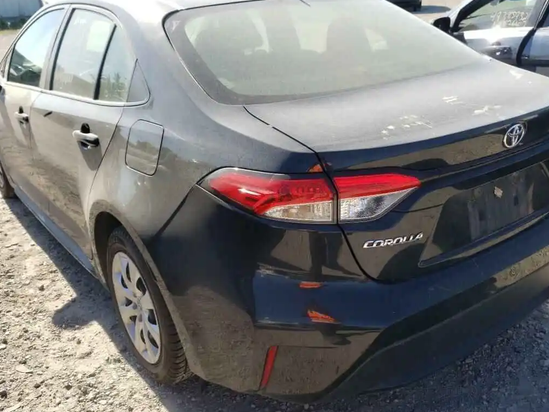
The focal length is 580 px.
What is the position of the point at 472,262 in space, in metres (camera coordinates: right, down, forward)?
(0.69, 0.20, 2.01)

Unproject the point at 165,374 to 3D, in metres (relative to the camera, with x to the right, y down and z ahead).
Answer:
(-0.46, 0.71, 2.49)

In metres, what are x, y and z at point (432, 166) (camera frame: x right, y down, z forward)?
(0.50, -0.13, 1.84)

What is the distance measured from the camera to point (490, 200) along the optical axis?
204cm

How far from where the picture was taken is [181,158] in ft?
6.72

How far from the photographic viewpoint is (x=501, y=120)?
1982 millimetres

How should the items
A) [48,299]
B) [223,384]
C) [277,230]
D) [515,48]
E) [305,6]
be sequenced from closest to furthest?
[277,230]
[223,384]
[305,6]
[48,299]
[515,48]

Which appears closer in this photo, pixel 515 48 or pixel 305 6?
pixel 305 6

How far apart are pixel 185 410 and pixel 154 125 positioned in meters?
1.21

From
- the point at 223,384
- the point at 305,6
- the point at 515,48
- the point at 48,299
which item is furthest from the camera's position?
the point at 515,48

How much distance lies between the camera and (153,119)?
2251 mm

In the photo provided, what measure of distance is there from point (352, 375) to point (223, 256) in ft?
1.87

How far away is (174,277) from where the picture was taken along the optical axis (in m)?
2.11

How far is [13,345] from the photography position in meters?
3.06

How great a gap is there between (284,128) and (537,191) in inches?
42.0

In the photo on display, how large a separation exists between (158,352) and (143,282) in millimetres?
308

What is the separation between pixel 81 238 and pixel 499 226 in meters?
2.06

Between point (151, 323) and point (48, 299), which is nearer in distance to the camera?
point (151, 323)

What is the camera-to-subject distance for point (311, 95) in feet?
7.15

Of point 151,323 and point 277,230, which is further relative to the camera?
point 151,323

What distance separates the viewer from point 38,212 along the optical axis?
3.86 metres

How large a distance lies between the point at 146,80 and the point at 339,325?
4.11 ft

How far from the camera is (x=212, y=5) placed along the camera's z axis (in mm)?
2633
